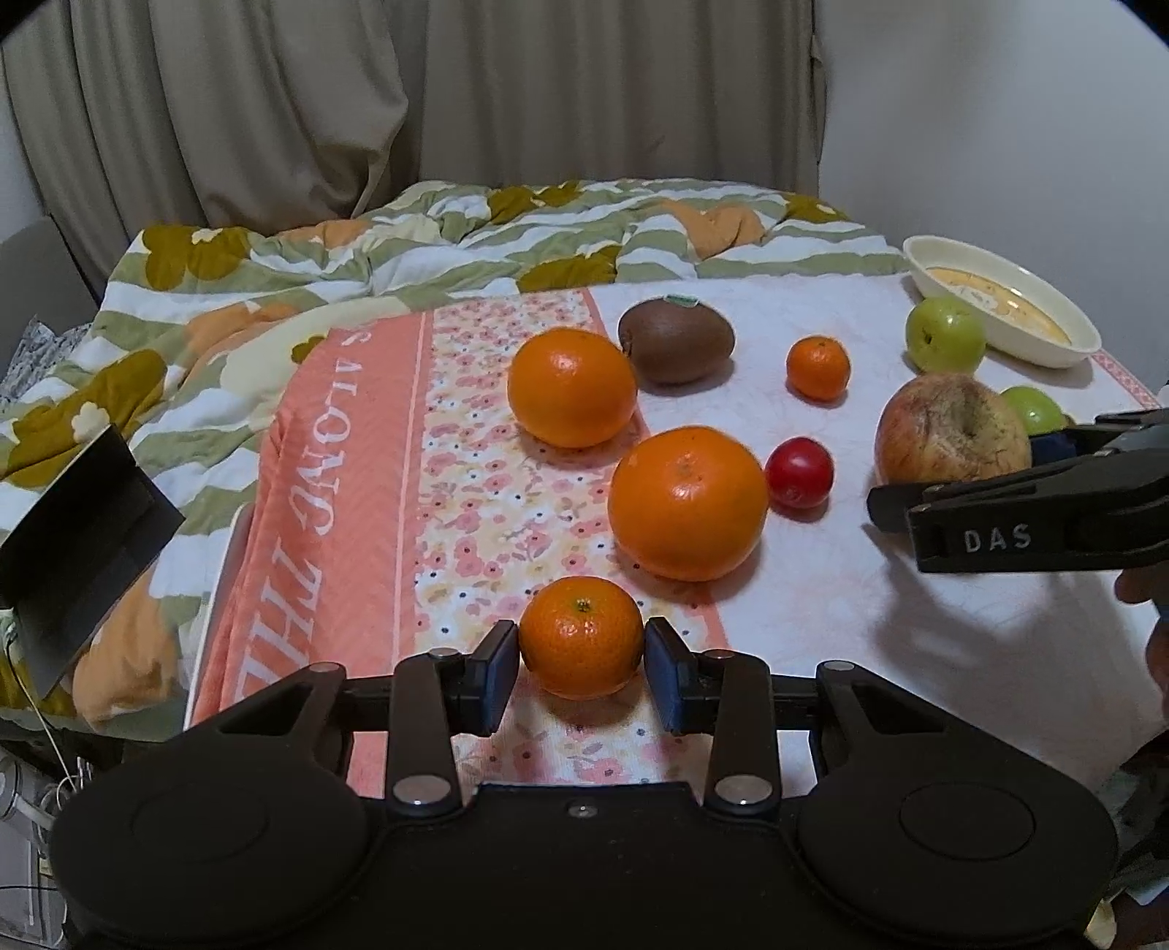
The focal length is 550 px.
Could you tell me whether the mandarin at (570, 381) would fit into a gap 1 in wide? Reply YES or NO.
NO
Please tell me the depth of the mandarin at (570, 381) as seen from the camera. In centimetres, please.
About 22.3 cm
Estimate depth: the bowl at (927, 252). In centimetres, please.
About 38.6 cm
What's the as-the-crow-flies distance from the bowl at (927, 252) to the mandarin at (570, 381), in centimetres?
About 40.2 cm
